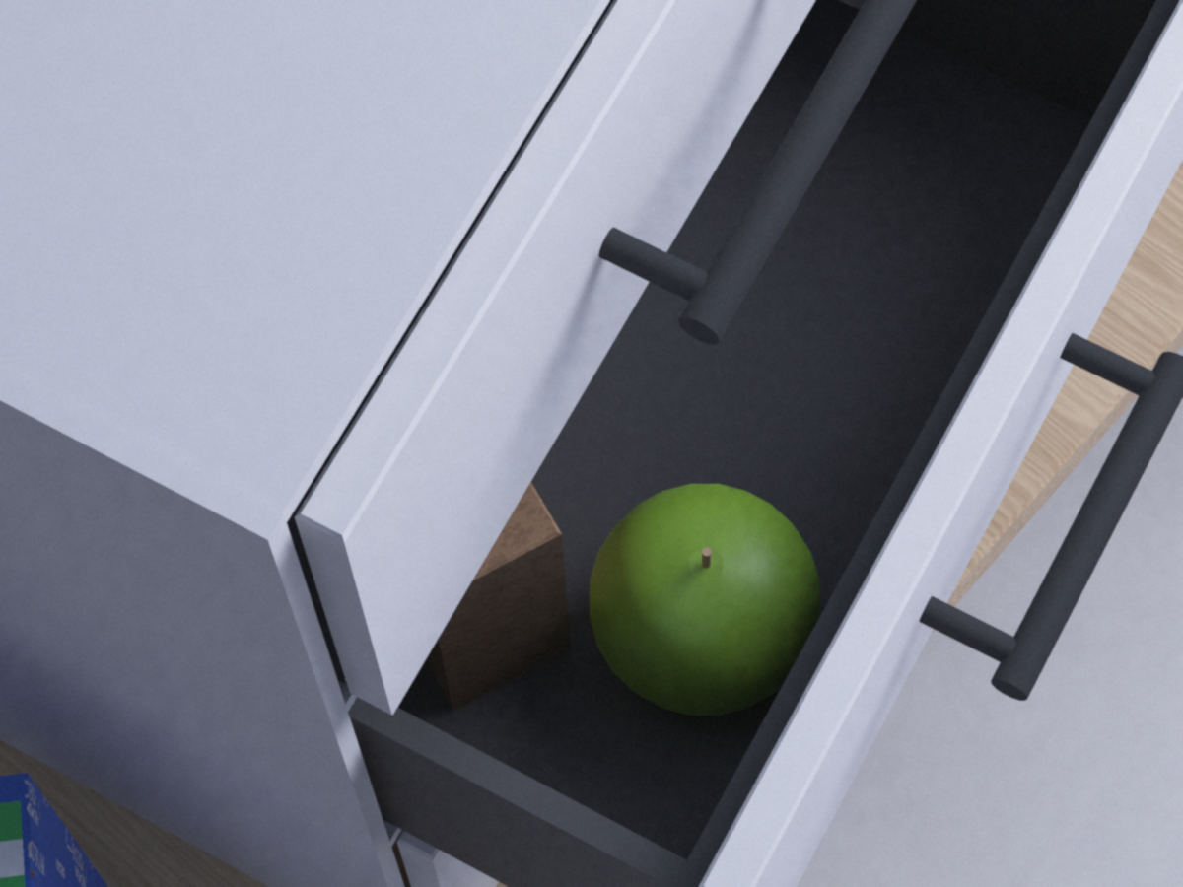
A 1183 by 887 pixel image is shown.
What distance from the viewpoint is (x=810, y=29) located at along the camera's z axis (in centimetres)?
96.6

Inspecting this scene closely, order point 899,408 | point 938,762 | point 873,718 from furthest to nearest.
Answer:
point 938,762
point 899,408
point 873,718

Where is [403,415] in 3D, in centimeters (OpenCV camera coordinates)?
(-3.9, -0.6, 63.8)

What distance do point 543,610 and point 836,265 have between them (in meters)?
0.161

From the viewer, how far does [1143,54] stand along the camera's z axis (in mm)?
847

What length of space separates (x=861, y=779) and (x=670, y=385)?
0.993m

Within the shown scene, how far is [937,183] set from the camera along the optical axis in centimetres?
94.5

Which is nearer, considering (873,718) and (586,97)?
(586,97)

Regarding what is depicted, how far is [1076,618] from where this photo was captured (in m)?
1.914

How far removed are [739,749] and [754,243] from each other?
8.38 inches

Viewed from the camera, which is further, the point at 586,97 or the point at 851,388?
the point at 851,388

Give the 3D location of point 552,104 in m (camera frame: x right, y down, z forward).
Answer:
(-0.009, -0.074, 0.665)

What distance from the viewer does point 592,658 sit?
891 millimetres

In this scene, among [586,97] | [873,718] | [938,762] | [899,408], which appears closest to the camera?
[586,97]

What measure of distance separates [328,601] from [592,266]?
106mm

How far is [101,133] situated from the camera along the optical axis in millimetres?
655

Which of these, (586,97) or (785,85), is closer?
(586,97)

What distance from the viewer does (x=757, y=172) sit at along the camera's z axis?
37.32 inches

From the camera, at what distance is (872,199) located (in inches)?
37.16

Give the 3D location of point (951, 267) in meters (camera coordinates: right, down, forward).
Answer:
(0.111, -0.054, 0.935)

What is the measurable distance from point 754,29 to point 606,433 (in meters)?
0.187

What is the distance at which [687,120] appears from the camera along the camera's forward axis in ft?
2.432

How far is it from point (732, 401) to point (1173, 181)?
0.865 feet
